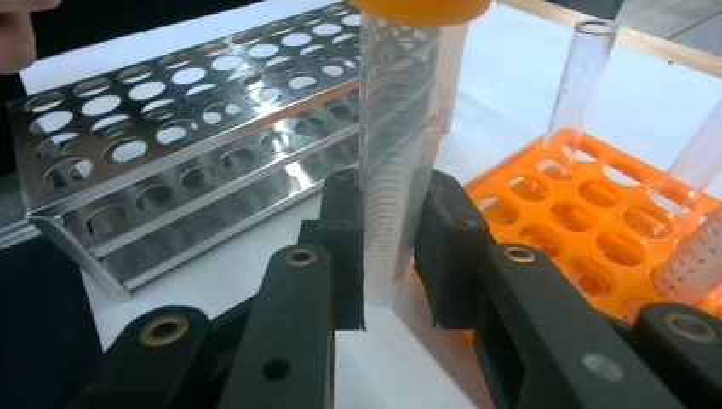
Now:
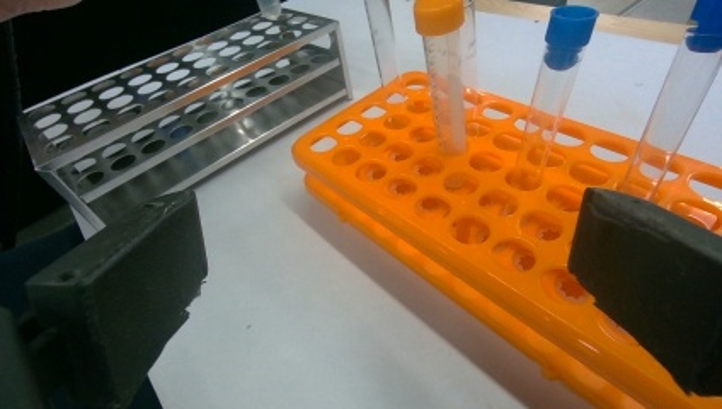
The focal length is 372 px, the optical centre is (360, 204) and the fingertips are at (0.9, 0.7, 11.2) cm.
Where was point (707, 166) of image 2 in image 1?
out of view
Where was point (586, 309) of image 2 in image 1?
out of view
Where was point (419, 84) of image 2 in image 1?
[587, 152]
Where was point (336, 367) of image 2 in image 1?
out of view
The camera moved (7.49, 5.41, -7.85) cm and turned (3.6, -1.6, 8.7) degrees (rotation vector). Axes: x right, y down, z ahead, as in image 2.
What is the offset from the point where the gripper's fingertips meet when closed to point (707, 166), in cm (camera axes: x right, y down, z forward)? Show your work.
Same point in image 1: out of view, so can't triangulate
Depth by eye ≈ 17.7 cm
Right of the camera ≈ 16.7 cm
Down from the camera ≈ -1.8 cm
Offset = (right, down, depth) - fingertips = (16.7, -1.8, 17.7) - (0.9, 0.7, 11.2) = (15.8, -2.5, 6.5) cm
Between the fingers? no
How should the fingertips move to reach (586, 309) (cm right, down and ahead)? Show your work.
Same point in image 1: out of view, so can't triangulate
Depth by eye ≈ 13.7 cm
Right of the camera = (x - centre x) * depth / focal length = (586 - 360) * 13.7 / 372 = 8.3 cm
Down from the camera = (y - centre y) * depth / focal length = (309 - 204) * 13.7 / 372 = 3.9 cm
Offset = (right, down, depth) - fingertips = (8.3, 3.9, 13.7) - (0.9, 0.7, 11.2) = (7.4, 3.2, 2.5) cm
Between the fingers? no
